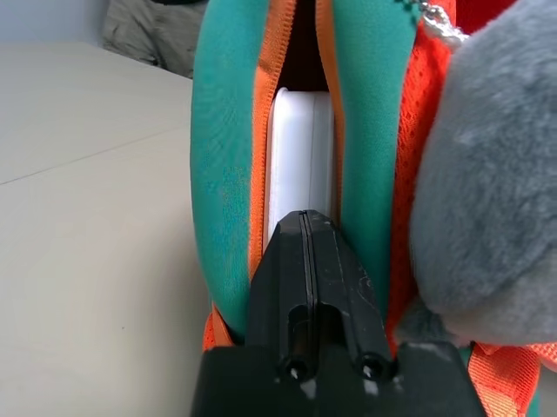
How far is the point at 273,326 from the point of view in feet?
0.244

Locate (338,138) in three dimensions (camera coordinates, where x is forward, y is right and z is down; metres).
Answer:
(0.113, 0.019, -0.023)

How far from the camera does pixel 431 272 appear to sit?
0.306 ft

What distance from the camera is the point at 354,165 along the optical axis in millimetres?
108

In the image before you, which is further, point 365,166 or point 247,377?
point 365,166

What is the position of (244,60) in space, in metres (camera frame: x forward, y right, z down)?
(0.110, -0.012, -0.048)

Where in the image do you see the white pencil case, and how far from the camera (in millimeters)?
[300,148], 115 millimeters

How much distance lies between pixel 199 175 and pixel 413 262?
0.070m

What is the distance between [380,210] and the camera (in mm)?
101

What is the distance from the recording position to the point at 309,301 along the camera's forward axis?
0.078 metres

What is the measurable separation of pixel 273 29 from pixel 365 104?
0.040 m

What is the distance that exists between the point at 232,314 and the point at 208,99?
68 millimetres

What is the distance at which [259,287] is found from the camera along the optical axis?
87mm

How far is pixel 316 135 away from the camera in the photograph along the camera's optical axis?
115 millimetres

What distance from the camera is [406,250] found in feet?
0.331

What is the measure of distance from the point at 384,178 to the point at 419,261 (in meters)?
0.026

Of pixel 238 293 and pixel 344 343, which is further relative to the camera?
pixel 238 293
